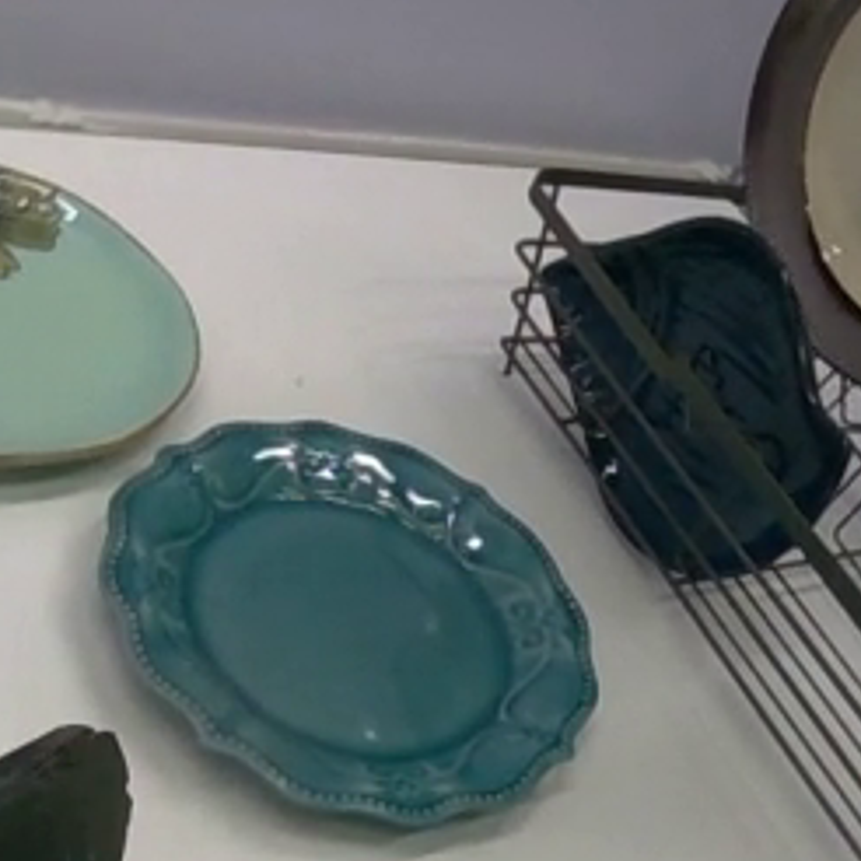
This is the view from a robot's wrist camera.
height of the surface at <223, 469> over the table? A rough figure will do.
17 mm.
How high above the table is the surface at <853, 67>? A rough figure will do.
231 mm.
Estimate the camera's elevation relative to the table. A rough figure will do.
398 mm.
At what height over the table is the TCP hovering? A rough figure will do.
291 mm.
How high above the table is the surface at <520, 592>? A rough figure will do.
16 mm.
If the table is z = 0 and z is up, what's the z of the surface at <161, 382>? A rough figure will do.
15 mm.
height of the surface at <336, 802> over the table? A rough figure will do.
19 mm.
